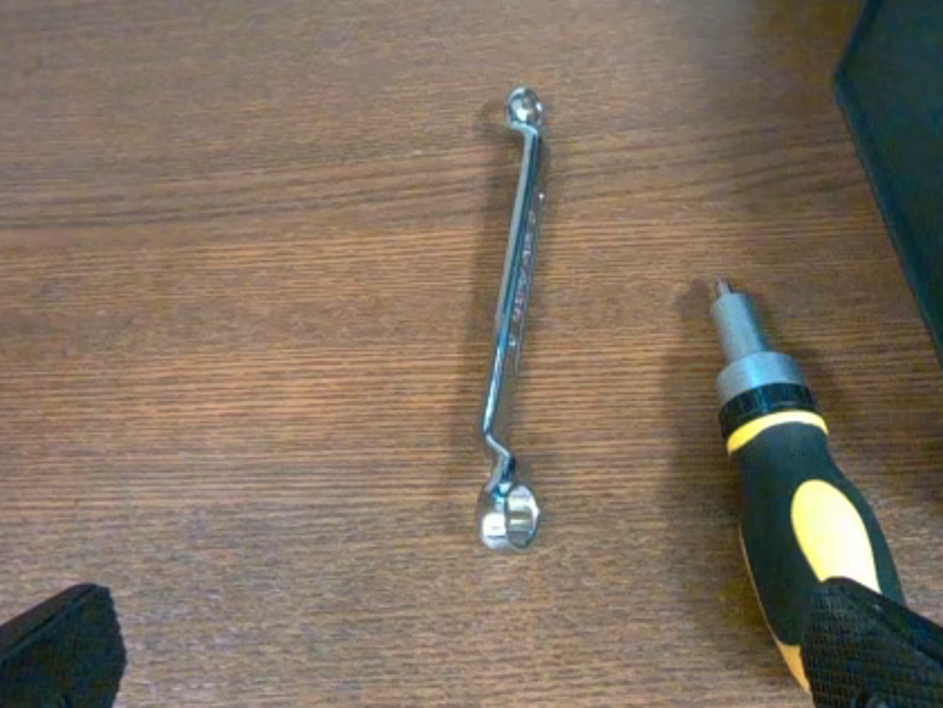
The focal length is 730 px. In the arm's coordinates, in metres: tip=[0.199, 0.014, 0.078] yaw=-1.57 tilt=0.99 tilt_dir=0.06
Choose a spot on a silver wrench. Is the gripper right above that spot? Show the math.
Silver wrench: pixel (507, 509)
Spot straight below the gripper: (495, 699)
Gap right in the picture ~ 0.004 m
Gap up in the picture ~ 0.046 m
Picture right, in the arm's axes = (cos(yaw), sin(yaw)) = (cos(-1.57), sin(-1.57)) = (0.001, -1.000)
Picture up, in the arm's axes = (-sin(yaw), cos(yaw)) = (1.000, 0.001)
Move = gap right * picture right + gap up * picture up = 0.004 * (0.001, -1.000) + 0.046 * (1.000, 0.001) = (0.046, -0.004) m
Target = tip + move = (0.199, 0.014) + (0.046, -0.004) = (0.245, 0.010) m
Length of the move = sqrt(0.046**2 + (-0.004)**2) = 0.046 m
Lined up (within 0.02 m)? 0.046 >= 0.02, so no
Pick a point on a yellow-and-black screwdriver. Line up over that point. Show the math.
Yellow-and-black screwdriver: pixel (811, 538)
Spot straight below the gripper: (495, 699)
Gap right in the picture ~ 0.071 m
Gap up in the picture ~ 0.029 m
Picture right, in the arm's axes = (cos(yaw), sin(yaw)) = (cos(-1.57), sin(-1.57)) = (0.001, -1.000)
Picture up, in the arm's axes = (-sin(yaw), cos(yaw)) = (1.000, 0.001)
Move = gap right * picture right + gap up * picture up = 0.071 * (0.001, -1.000) + 0.029 * (1.000, 0.001) = (0.029, -0.071) m
Target = tip + move = (0.199, 0.014) + (0.029, -0.071) = (0.228, -0.057) m
Length of the move = sqrt(0.029**2 + (-0.071)**2) = 0.077 m
Lined up before moving (within 0.02 m)? 0.077 >= 0.02, so no
